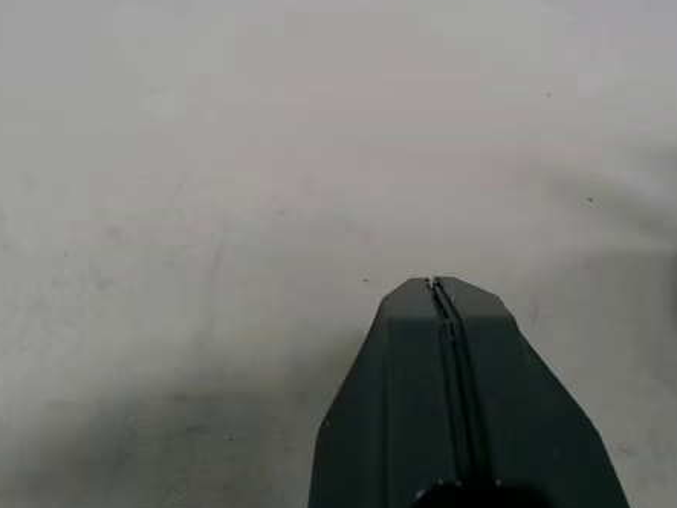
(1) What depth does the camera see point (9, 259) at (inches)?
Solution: 5.8
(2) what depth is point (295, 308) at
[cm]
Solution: 14.4
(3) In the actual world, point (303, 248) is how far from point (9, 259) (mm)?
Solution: 70
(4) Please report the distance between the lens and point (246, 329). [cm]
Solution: 13.7
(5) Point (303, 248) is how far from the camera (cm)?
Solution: 16.2
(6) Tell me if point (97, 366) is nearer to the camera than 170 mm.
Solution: Yep
